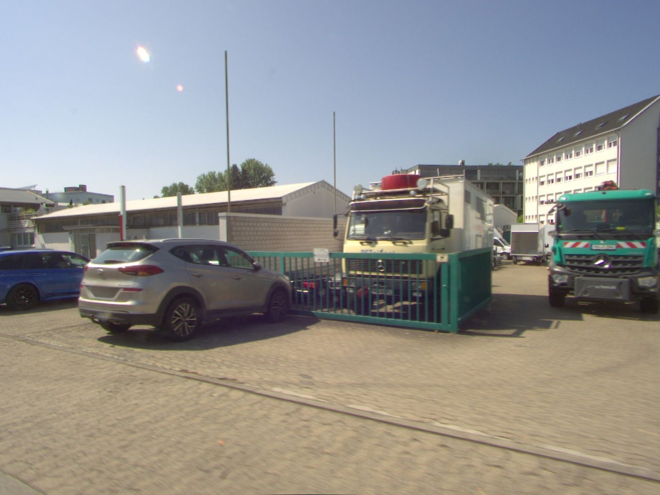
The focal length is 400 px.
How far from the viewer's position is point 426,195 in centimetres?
975

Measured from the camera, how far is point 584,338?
7.98 meters

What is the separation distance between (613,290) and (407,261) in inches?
225

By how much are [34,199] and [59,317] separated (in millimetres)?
36944

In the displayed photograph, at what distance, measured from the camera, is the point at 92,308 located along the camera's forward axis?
611 cm

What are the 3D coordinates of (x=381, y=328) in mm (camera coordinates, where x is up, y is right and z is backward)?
(-1628, 1054, -8457)

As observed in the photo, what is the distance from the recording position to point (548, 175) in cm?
6907

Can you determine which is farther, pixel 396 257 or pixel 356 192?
pixel 356 192

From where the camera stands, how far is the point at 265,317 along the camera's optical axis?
846cm

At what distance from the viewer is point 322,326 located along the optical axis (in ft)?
28.1

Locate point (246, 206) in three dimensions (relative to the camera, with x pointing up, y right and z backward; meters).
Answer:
(2.26, -4.74, -22.76)

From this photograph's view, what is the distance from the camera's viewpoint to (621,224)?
12.1m

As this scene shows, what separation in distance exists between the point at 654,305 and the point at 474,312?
17.3ft

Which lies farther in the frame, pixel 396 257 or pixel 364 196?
pixel 364 196

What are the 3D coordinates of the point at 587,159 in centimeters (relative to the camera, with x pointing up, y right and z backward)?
(1217, 3700, -6081)

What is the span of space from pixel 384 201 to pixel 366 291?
2063 mm

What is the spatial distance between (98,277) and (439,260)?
6.02 metres

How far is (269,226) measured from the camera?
1247 centimetres

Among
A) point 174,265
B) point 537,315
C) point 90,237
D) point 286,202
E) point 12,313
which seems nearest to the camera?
point 174,265

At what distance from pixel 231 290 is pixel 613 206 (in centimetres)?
1120

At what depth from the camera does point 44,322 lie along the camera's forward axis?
7.75 metres

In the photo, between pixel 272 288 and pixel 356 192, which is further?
pixel 356 192

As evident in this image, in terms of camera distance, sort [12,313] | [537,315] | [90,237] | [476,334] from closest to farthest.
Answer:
1. [476,334]
2. [12,313]
3. [537,315]
4. [90,237]
